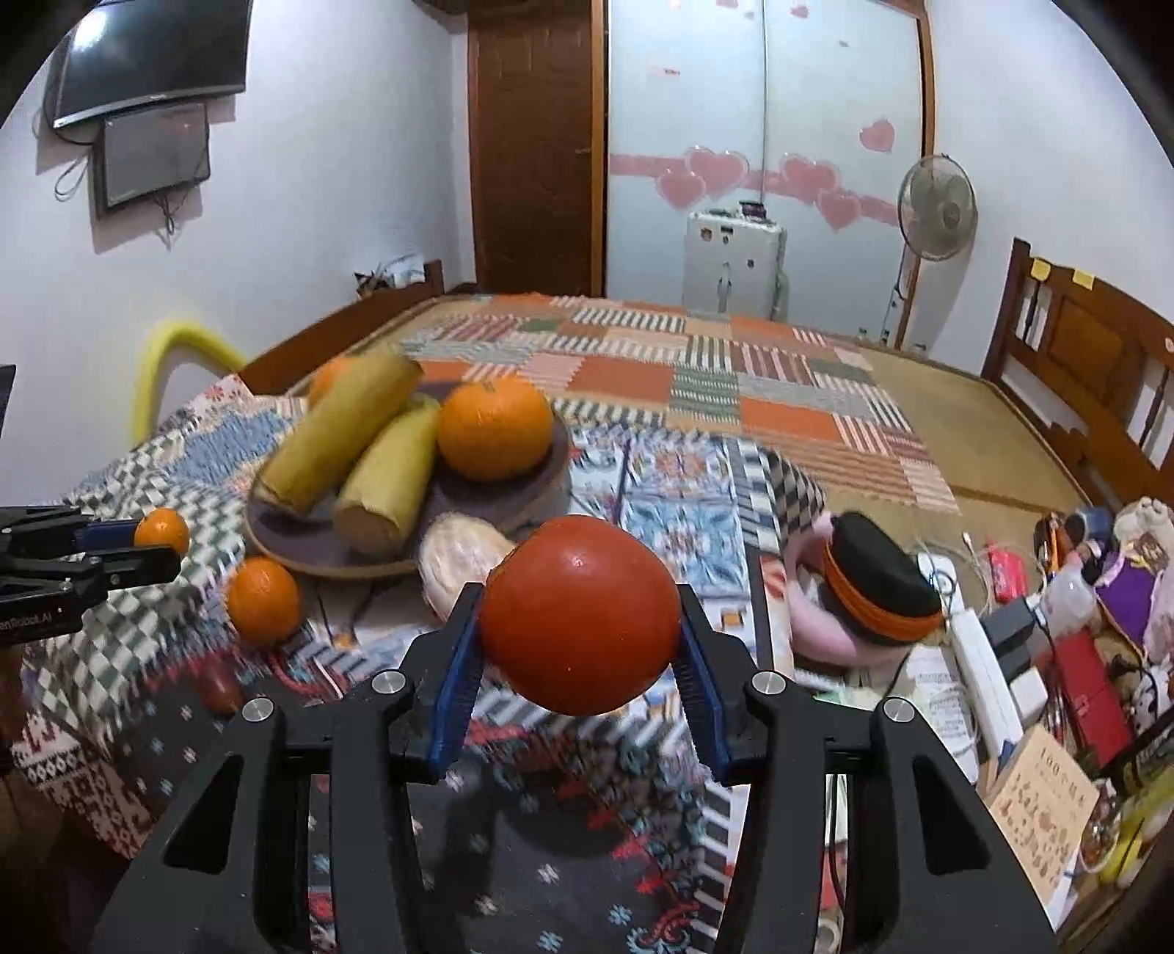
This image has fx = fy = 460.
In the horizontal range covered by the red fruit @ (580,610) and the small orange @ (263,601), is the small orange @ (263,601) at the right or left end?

left

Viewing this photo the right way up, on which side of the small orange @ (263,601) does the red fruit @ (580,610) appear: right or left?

right

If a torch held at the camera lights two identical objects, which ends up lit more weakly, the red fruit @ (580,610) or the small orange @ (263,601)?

the small orange

